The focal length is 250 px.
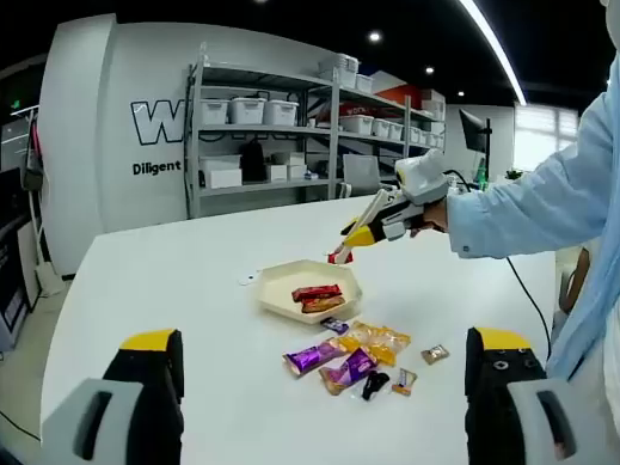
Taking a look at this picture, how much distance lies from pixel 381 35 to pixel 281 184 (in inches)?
110.04

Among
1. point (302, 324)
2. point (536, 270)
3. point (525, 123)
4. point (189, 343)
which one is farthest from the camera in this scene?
point (525, 123)

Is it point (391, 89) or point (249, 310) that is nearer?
point (249, 310)

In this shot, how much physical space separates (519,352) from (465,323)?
0.405 metres

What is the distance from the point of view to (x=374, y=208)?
385 millimetres

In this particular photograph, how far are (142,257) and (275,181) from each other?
2.024 metres

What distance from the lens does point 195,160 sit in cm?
188.5

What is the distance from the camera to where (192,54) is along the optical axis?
80.35 inches

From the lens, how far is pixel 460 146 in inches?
179.02

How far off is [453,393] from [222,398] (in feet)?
0.990

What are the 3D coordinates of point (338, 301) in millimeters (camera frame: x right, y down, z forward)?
(53, 131, 462)

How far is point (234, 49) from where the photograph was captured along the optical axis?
230.2 cm

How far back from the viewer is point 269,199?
2.942 metres

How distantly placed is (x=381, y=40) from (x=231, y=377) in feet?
14.100

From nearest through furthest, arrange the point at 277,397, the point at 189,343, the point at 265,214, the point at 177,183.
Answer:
the point at 277,397 < the point at 189,343 < the point at 265,214 < the point at 177,183

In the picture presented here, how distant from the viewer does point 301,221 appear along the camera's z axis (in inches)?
40.52

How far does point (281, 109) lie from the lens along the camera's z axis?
7.251 feet

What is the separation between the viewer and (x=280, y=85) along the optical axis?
8.403ft

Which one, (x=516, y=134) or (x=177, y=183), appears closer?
(x=177, y=183)

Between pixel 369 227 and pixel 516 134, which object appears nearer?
pixel 369 227

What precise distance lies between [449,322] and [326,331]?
0.761 feet

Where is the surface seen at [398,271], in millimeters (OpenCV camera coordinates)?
(222, 101, 607)

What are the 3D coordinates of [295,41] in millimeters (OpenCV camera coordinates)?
(-236, -2573, 2709)
